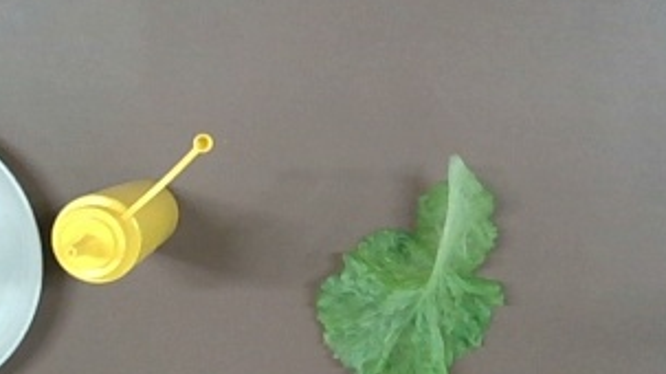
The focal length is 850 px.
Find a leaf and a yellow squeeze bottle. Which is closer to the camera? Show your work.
Leaf: pixel (405, 309), depth ≈ 57.7 cm
Yellow squeeze bottle: pixel (106, 232), depth ≈ 43.8 cm
Compare the depths: 43.8 < 57.7
Closer: yellow squeeze bottle
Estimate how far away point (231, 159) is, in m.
0.587
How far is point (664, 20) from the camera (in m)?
0.574
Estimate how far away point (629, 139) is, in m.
0.583
